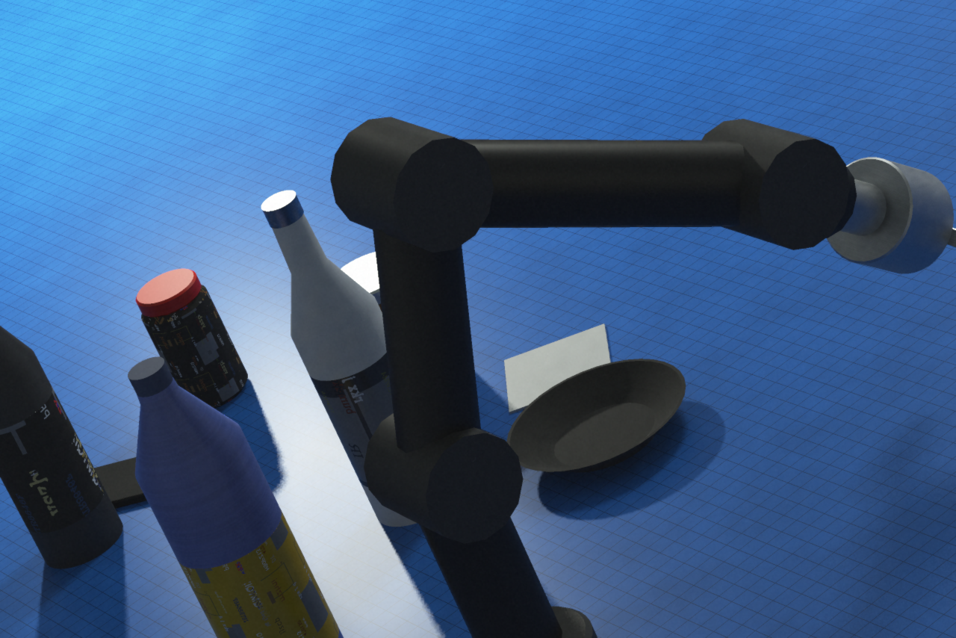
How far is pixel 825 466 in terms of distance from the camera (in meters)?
2.752

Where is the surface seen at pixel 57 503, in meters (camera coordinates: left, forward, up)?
(0.366, 3.051, -0.160)

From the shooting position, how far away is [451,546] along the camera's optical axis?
2552 millimetres

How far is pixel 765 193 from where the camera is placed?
251.6 cm

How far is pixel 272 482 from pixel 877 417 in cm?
57.9

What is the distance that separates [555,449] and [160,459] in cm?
42.8

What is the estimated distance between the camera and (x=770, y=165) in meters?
2.513

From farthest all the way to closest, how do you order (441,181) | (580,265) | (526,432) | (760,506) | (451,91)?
1. (451,91)
2. (580,265)
3. (526,432)
4. (760,506)
5. (441,181)

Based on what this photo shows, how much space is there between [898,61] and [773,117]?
130mm

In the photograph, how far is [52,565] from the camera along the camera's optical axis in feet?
10.144

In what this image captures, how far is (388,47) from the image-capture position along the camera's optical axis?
3822 millimetres

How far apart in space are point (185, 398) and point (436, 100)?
107.3 cm

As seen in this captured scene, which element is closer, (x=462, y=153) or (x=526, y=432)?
(x=462, y=153)

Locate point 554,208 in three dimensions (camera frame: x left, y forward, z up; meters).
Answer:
(-0.054, 2.495, 0.079)

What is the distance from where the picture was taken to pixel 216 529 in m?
2.641

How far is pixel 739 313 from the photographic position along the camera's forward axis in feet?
9.893

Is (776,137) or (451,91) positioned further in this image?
(451,91)
